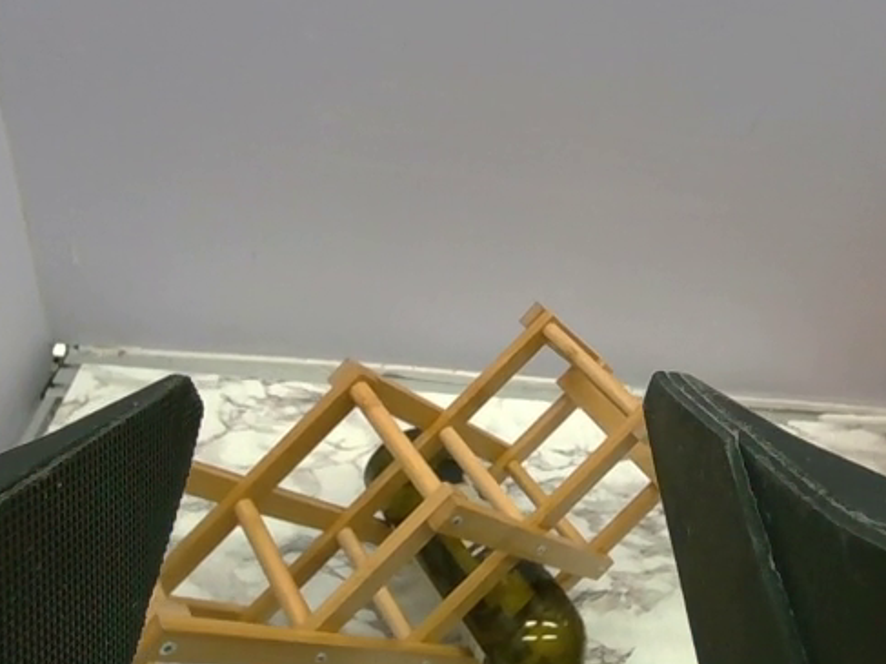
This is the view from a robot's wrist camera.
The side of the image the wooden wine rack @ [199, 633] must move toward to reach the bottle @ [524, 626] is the right.
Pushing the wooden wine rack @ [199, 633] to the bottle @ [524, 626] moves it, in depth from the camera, farther
